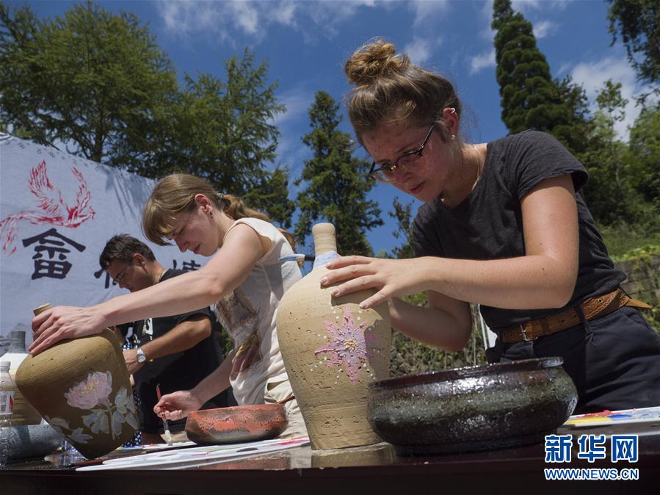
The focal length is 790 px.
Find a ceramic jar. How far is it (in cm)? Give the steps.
Pixel: (332, 351)
Endpoints: (318, 225), (343, 446)
Apparent span = √((343 - 318)² + (446 - 225)²) = 222 px
True span ≈ 36.0 cm
Depth = focal length · true span / apparent span = 790 · 36.0 / 222 = 128.1 cm
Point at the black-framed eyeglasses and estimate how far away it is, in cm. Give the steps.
Pixel: (399, 162)
Endpoints: (374, 180), (434, 125)
Apparent span = √((434 - 374)² + (180 - 125)²) = 81 px
True span ≈ 15.9 cm
Depth = focal length · true span / apparent span = 790 · 15.9 / 81 = 155.1 cm
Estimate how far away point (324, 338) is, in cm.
128.7
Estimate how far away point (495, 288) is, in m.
1.28
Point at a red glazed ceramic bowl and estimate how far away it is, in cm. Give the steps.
Pixel: (236, 424)
Endpoints: (186, 429), (285, 418)
Apparent span = √((285 - 186)² + (429 - 418)²) = 100 px
True span ≈ 20.3 cm
Depth = focal length · true span / apparent span = 790 · 20.3 / 100 = 160.4 cm
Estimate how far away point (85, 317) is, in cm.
158.9
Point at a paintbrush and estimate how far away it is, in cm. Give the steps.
Pixel: (164, 420)
Endpoints: (157, 383), (169, 444)
Apparent span = √((169 - 157)² + (444 - 383)²) = 62 px
True span ≈ 14.4 cm
Depth = focal length · true span / apparent span = 790 · 14.4 / 62 = 183.5 cm
